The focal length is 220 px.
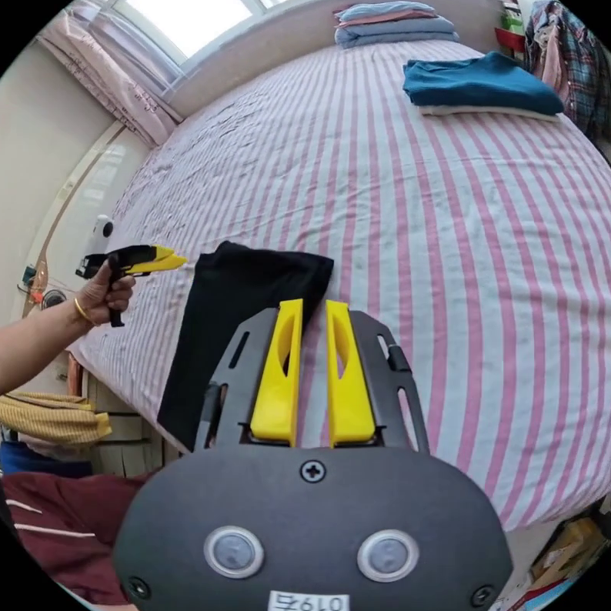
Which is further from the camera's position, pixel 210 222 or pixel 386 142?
pixel 210 222

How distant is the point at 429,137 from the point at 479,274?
36.1 cm

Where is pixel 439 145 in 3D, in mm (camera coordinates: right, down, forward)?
(289, -352, 339)

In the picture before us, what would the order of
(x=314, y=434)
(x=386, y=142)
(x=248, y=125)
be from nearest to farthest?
(x=314, y=434) < (x=386, y=142) < (x=248, y=125)

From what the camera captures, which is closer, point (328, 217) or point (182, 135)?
point (328, 217)

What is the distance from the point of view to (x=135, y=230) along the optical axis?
106.9 cm

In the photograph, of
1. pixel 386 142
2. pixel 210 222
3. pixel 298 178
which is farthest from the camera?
pixel 210 222

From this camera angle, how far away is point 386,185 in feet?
1.210

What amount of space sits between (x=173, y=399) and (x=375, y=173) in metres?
0.679

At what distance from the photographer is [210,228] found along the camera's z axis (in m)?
0.604

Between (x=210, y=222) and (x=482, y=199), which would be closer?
(x=482, y=199)

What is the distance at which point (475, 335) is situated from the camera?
23.2 centimetres

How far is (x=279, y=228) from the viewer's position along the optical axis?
0.466 m

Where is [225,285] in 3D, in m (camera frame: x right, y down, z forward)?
(-0.172, -0.044, 0.446)

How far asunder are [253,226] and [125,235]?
1.358m

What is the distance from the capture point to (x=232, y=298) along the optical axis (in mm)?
428

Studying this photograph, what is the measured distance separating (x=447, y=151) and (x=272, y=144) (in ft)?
1.859

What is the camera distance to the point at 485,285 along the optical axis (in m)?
0.238

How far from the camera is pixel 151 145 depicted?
1.812 meters

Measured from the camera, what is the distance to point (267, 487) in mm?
42

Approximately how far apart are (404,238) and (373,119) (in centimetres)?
43.1

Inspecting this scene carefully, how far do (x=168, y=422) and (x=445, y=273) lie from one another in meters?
0.634

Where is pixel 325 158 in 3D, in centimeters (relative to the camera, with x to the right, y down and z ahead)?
(5.0, -37.4, 47.7)
